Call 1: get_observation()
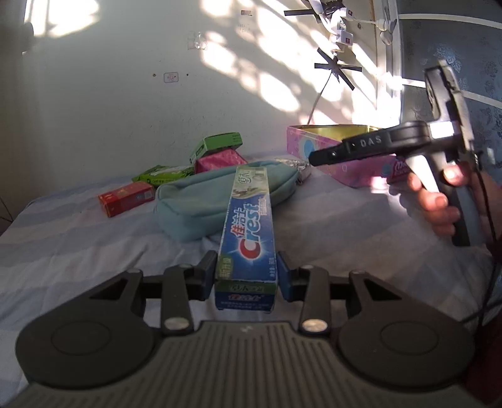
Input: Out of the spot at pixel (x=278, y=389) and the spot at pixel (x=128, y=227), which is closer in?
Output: spot at pixel (x=278, y=389)
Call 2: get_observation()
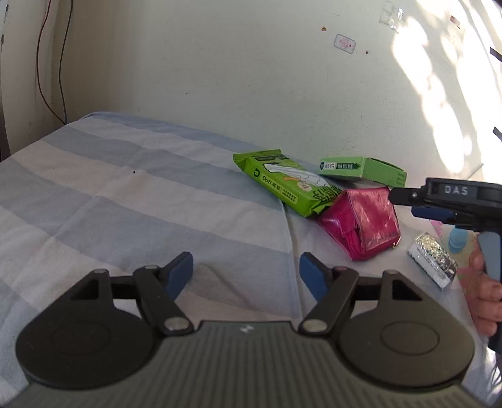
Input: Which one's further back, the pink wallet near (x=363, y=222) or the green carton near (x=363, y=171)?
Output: green carton
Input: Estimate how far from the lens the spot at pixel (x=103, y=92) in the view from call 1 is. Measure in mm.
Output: 373
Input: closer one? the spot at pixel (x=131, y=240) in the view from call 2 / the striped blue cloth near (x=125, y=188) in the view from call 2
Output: spot at pixel (x=131, y=240) in the view from call 2
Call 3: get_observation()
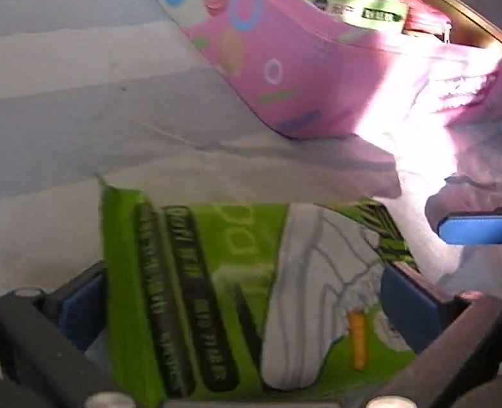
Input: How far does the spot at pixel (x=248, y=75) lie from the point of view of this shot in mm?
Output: 252
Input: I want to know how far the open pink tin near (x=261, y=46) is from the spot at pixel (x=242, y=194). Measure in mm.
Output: 85
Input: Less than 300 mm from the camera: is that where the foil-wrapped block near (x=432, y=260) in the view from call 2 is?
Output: yes
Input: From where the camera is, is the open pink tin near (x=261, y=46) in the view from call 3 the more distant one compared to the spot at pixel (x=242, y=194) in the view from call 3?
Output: yes
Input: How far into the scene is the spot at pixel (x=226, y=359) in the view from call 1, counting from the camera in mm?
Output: 48
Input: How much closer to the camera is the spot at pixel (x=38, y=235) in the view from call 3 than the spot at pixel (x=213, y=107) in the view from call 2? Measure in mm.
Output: 189
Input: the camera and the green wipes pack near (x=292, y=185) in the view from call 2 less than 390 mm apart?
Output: yes
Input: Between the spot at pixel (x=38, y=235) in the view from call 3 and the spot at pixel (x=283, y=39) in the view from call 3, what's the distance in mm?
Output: 147
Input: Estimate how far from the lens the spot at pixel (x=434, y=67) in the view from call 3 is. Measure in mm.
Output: 263
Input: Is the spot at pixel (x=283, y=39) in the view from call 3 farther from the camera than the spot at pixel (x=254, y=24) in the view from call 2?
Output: no
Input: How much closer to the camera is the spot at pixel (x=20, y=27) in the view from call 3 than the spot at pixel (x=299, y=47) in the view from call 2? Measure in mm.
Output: 37
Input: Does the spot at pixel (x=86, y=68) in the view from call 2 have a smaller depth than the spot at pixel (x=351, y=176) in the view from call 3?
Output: no
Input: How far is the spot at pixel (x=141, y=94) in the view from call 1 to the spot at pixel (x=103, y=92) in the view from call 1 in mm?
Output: 82
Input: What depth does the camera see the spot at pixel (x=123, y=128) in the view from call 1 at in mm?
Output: 422
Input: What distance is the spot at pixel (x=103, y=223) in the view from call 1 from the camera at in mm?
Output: 269
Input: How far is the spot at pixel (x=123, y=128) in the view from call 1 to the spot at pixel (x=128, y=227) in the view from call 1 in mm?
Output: 268
